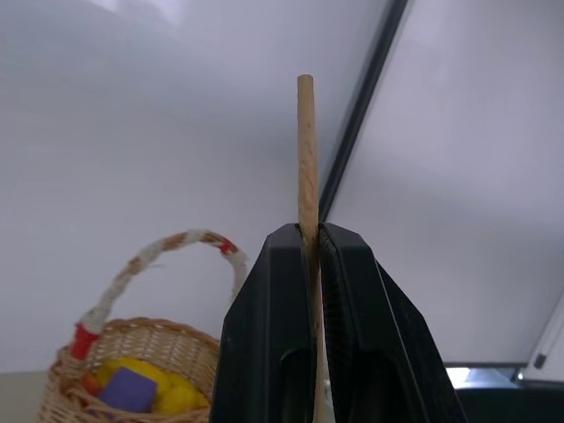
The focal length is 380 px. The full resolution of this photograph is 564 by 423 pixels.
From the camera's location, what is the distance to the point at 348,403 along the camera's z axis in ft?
0.216

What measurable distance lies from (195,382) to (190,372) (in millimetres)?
26

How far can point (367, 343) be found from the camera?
6.1 cm

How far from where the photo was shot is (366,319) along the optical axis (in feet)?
0.210

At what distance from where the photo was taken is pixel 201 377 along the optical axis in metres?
0.464

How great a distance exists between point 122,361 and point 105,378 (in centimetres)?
3.5

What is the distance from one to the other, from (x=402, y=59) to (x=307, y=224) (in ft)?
2.562

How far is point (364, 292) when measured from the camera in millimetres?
68

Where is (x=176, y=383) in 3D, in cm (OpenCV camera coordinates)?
(-12.2, 19.9, 43.8)

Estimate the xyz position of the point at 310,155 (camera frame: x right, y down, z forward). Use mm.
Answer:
(8, -15, 100)

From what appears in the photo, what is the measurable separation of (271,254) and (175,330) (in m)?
0.475

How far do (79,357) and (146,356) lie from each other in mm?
165

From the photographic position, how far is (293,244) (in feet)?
0.255

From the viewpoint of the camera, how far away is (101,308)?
324 millimetres

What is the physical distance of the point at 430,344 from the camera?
0.213ft

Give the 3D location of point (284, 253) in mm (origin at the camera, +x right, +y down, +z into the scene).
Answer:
(1, 8, 73)

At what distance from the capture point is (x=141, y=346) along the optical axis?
490 mm

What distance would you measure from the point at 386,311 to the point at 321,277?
2.3cm
